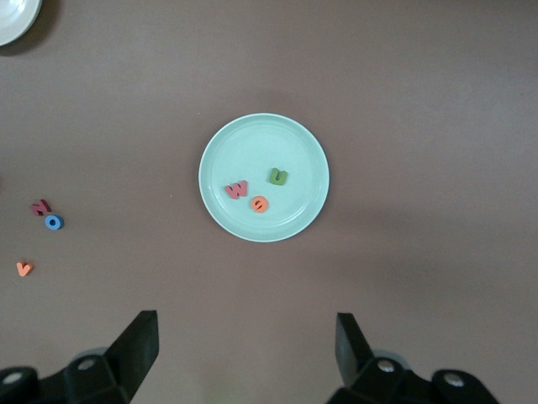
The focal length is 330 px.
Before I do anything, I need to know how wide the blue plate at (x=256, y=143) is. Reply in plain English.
19.8 centimetres
